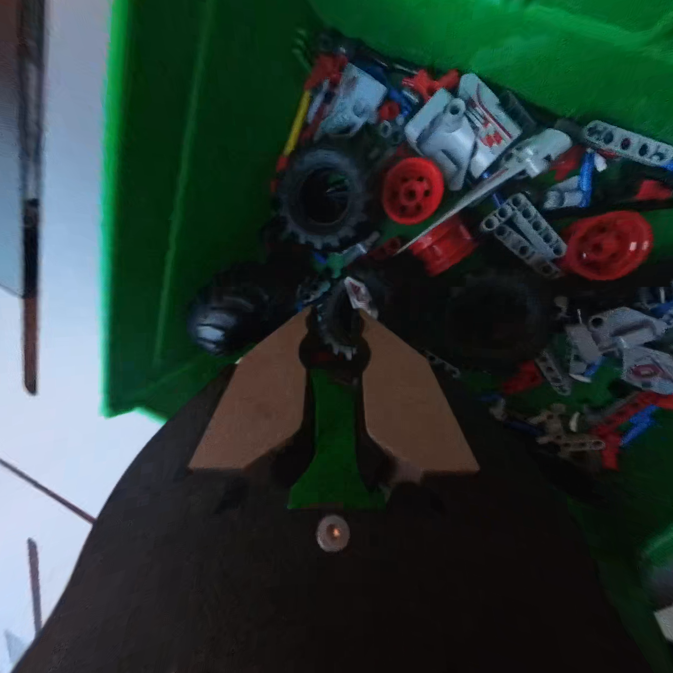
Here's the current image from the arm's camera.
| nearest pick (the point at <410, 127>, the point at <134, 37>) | the point at <134, 37> |
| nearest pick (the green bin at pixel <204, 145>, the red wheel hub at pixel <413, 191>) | the green bin |
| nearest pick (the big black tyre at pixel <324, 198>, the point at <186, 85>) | the point at <186, 85> |
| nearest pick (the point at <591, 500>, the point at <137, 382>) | the point at <137, 382> |
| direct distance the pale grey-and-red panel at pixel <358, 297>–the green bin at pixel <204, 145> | 93mm |
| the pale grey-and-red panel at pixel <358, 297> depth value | 144mm |
